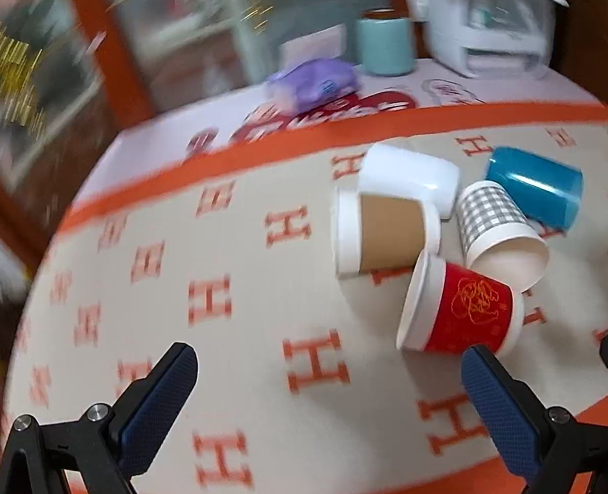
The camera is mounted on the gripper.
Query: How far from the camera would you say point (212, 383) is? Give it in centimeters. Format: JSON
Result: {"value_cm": 23.4}
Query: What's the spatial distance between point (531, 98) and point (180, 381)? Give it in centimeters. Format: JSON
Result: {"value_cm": 66.6}
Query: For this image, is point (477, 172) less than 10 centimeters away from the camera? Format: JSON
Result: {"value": false}
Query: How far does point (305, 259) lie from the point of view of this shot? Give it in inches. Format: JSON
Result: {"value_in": 11.6}
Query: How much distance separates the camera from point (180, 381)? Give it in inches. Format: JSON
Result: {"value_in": 3.8}
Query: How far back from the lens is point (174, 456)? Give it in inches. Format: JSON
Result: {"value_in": 7.7}
